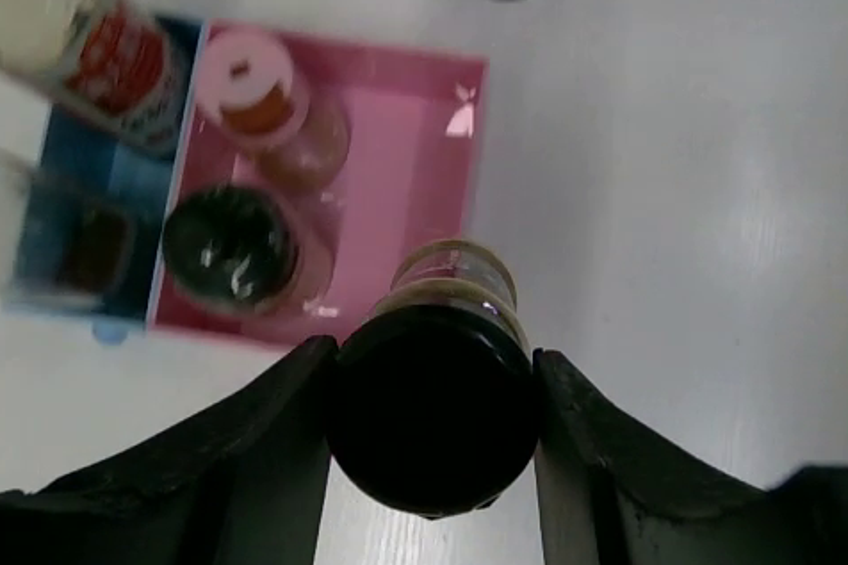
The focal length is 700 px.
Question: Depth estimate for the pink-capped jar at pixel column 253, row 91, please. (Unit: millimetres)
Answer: 318 millimetres

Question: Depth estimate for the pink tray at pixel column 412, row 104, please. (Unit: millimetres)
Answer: 429 millimetres

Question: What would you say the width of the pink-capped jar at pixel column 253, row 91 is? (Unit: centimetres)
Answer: 4.5 centimetres

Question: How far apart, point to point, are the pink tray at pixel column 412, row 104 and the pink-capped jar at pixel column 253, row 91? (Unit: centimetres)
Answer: 13.0 centimetres

